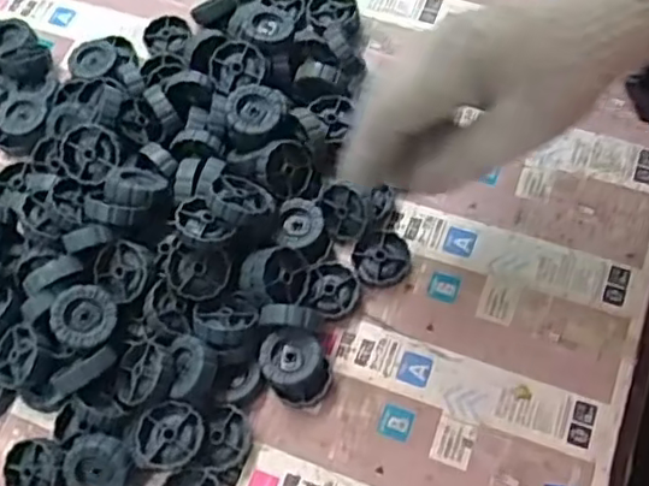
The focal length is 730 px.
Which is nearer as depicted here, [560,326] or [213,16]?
[560,326]

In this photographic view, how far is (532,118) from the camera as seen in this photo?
0.35 metres

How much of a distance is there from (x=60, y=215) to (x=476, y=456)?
30.4 cm

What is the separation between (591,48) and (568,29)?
15 millimetres

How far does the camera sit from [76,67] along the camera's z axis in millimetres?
572

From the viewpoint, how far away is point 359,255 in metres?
0.49

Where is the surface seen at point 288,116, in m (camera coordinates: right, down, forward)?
(-0.025, -0.089, 0.516)

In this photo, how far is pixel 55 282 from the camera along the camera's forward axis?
460 mm

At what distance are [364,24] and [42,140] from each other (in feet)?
0.85

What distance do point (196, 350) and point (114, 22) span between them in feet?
1.03

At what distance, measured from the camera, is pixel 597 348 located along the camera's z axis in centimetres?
45.6

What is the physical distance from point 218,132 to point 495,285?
21.5 cm

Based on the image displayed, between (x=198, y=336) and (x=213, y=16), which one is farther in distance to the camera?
(x=213, y=16)

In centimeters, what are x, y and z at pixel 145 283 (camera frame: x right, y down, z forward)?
(-11.2, 2.5, 46.3)

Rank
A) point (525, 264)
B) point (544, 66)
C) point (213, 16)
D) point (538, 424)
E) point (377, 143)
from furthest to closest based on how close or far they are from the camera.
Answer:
point (213, 16), point (525, 264), point (538, 424), point (377, 143), point (544, 66)

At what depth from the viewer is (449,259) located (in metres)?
0.50

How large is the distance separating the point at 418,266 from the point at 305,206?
88 millimetres

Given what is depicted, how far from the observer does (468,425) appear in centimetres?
44.4

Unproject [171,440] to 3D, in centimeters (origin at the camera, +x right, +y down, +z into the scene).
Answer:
(-9.1, 11.7, 43.8)

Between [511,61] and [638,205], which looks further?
[638,205]

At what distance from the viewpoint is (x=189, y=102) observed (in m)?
0.53

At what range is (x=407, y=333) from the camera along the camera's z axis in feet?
1.56

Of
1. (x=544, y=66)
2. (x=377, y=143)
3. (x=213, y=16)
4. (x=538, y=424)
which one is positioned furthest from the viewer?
(x=213, y=16)
